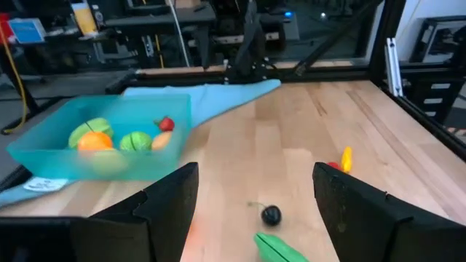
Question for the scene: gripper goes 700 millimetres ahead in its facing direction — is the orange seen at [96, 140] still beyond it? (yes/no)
No
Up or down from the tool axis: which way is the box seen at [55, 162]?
Down
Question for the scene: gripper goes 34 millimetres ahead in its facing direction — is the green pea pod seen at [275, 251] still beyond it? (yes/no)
Yes
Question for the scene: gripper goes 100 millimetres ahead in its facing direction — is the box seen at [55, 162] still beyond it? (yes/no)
Yes
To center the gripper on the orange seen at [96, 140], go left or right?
left
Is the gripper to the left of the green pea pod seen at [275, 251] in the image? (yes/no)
Yes
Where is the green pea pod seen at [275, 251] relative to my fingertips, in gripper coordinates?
30 millimetres right; 136 millimetres down; 84 millimetres forward
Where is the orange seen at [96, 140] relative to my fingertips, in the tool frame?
244 millimetres left; 91 millimetres down; 268 millimetres forward
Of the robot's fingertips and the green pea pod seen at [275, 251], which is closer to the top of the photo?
The robot's fingertips
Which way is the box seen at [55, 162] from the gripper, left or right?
left
